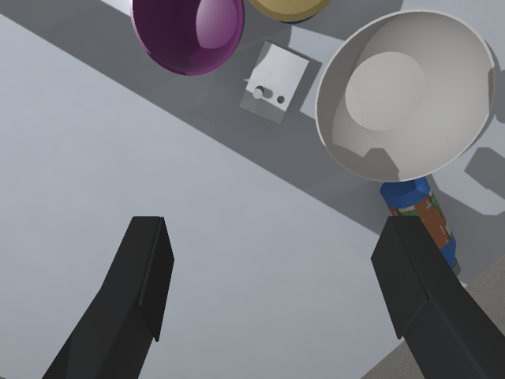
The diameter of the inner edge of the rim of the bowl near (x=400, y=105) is 13.6 cm.
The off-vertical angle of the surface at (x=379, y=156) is 30°.
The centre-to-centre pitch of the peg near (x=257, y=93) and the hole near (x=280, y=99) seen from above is 2.2 cm.
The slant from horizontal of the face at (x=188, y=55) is 76°.
